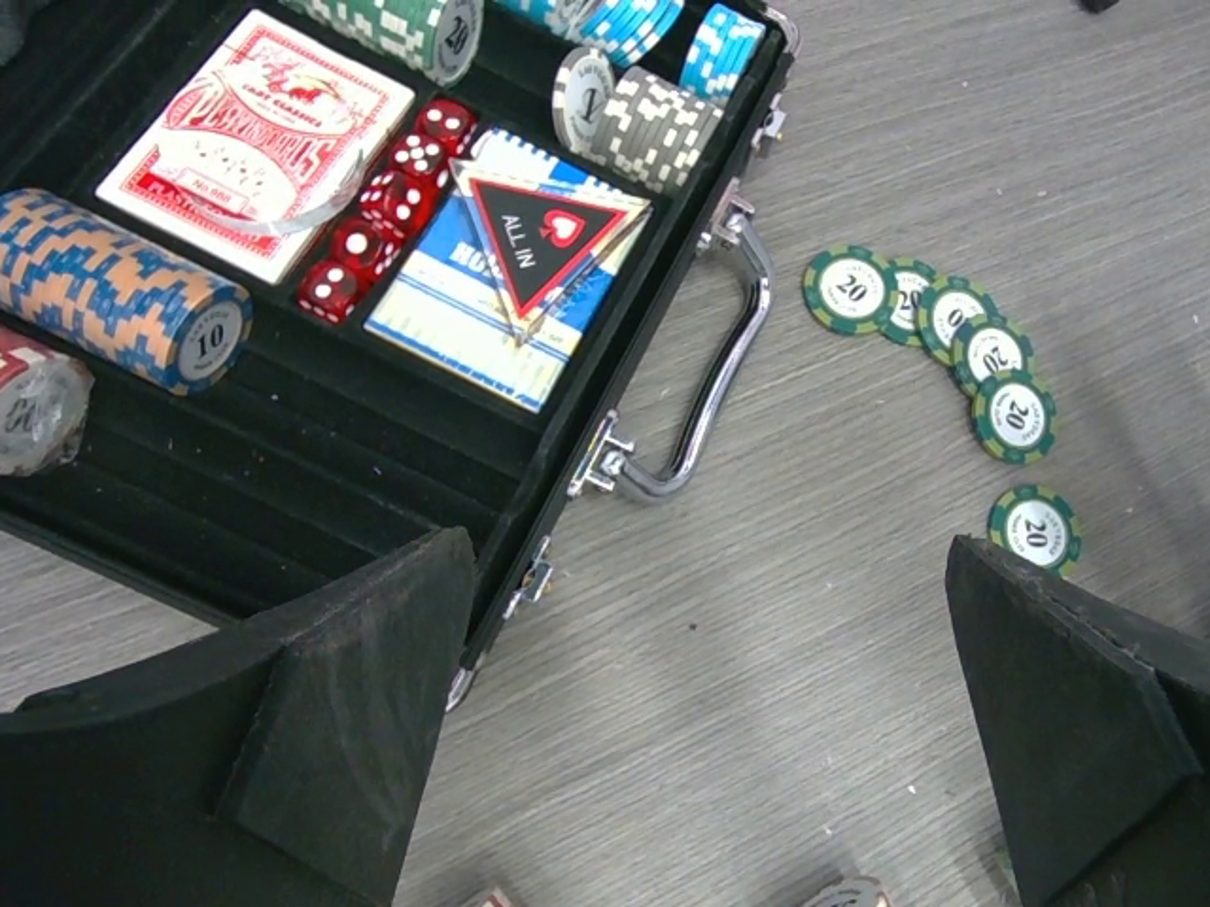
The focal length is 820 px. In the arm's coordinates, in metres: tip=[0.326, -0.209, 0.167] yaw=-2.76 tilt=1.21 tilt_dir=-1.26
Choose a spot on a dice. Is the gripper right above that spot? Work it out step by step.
Dice: pixel (396, 199)
Where the gripper would land: (634, 641)
Offset right in the image ~ -0.092 m
Offset up in the image ~ 0.148 m
Image right, in the arm's axes = (cos(yaw), sin(yaw)) = (cos(-2.76), sin(-2.76)) = (-0.928, -0.372)
Image up, in the arm's axes = (-sin(yaw), cos(yaw)) = (0.372, -0.928)
Move = offset right * image right + offset up * image up = -0.092 * (-0.928, -0.372) + 0.148 * (0.372, -0.928) = (0.140, -0.103) m
New position = tip + move = (0.326, -0.209) + (0.140, -0.103) = (0.466, -0.312) m
Length of the move = sqrt(0.140**2 + (-0.103)**2) = 0.174 m
Lined up (within 0.02 m)? 0.174 >= 0.02, so no
